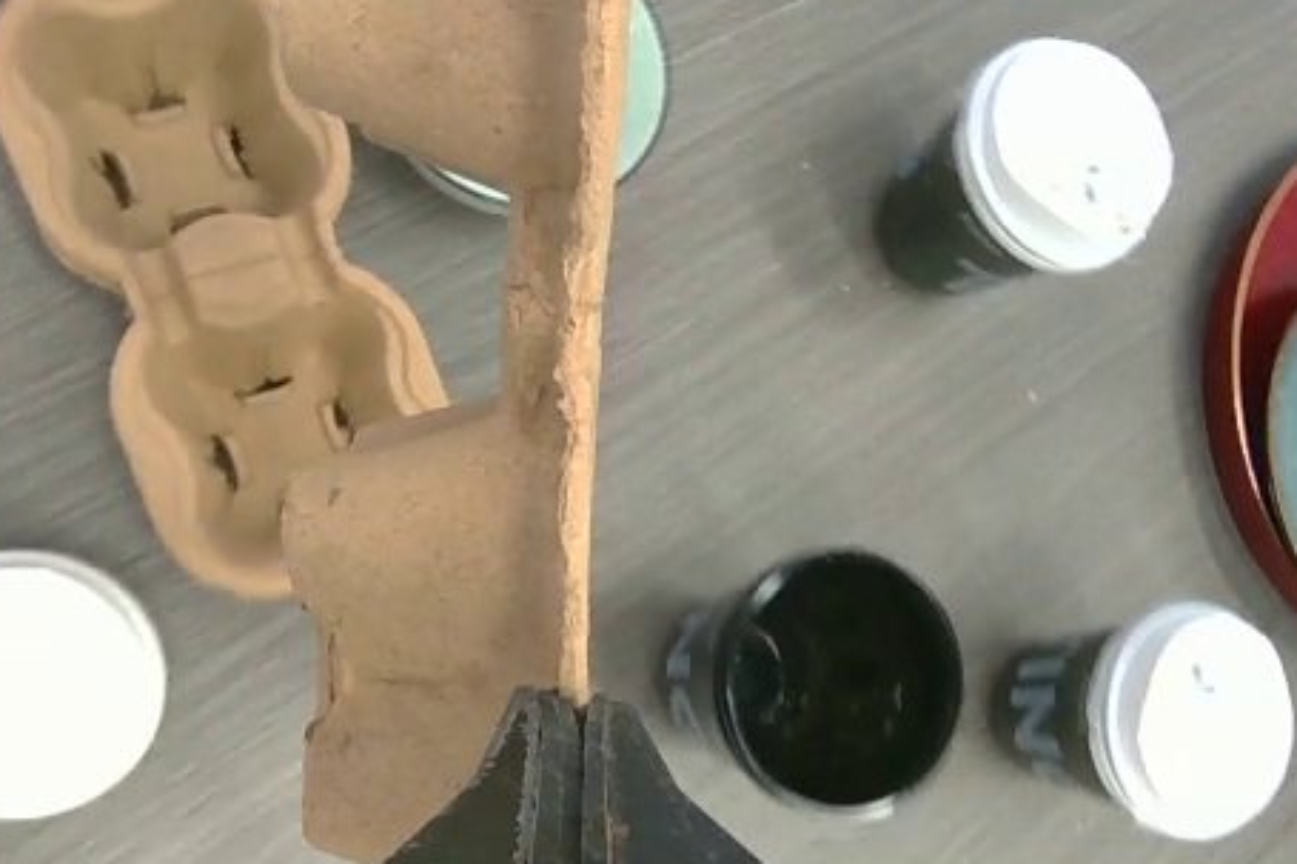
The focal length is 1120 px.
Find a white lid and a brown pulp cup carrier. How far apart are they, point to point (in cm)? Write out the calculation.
White lid: pixel (12, 674), depth ≈ 36.3 cm
Brown pulp cup carrier: pixel (178, 175), depth ≈ 40.1 cm
Gap across the image ≈ 18.1 cm
Depth gap = 40.1 − 36.3 = 3.8 cm
Straight-line distance = √(gap across the image² + depth gap²) = √(18.1² + 3.8²) = 18.5 cm
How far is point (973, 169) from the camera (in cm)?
41.6
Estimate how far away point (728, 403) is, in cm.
48.1
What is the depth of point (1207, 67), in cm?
58.0
